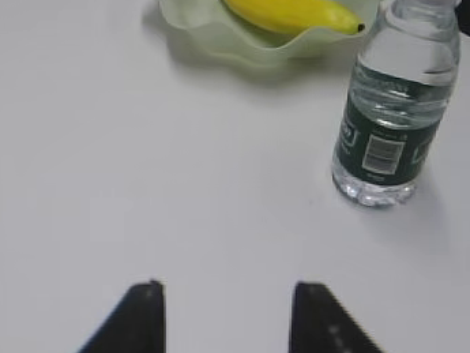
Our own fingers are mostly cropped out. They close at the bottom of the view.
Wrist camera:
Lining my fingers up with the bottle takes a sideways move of 99 millimeters right.
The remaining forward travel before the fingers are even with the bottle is 255 millimeters.
